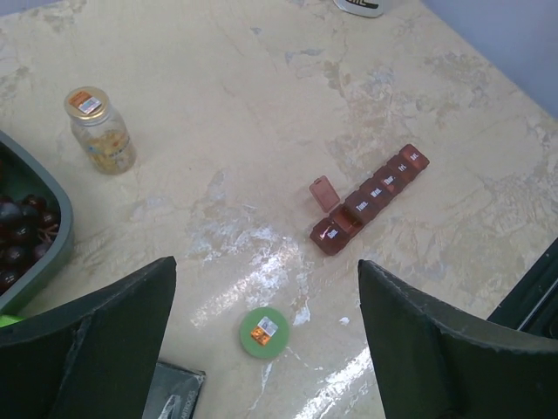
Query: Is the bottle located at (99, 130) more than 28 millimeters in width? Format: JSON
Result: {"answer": true}
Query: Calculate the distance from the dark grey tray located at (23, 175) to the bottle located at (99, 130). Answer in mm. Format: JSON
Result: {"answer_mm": 103}
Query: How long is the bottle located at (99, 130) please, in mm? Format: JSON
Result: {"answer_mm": 100}
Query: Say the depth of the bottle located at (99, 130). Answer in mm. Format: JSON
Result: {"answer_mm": 334}
